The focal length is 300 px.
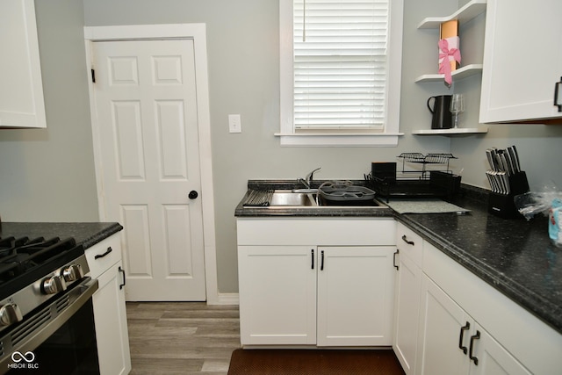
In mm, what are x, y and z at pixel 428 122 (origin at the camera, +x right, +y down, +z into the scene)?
(1089, -481, 2238)

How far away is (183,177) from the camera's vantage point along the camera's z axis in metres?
2.36

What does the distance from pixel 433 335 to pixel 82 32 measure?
2835mm

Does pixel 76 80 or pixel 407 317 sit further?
pixel 76 80

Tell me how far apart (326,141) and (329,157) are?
0.12 metres

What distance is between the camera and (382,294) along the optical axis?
175 centimetres

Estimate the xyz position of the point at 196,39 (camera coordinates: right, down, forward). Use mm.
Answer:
(-610, -1062, 2176)

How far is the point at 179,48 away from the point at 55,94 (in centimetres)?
86

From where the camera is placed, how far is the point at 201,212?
2383mm

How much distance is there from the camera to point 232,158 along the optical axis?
2.30 m

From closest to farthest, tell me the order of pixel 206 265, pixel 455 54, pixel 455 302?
1. pixel 455 302
2. pixel 455 54
3. pixel 206 265

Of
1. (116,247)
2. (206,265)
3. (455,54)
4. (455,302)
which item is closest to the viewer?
(455,302)

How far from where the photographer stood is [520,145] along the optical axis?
1579 millimetres

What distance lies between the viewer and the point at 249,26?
85.4 inches

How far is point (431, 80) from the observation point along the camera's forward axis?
2146 millimetres

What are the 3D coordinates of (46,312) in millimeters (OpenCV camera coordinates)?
(-744, 395, 958)

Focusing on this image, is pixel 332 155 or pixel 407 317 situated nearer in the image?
pixel 407 317

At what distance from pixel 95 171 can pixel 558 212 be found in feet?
8.95

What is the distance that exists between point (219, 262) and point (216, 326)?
1.54ft

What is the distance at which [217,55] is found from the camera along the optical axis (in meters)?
2.20

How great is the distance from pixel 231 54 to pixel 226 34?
0.14m

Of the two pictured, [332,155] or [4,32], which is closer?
[4,32]

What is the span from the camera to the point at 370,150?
7.48 feet
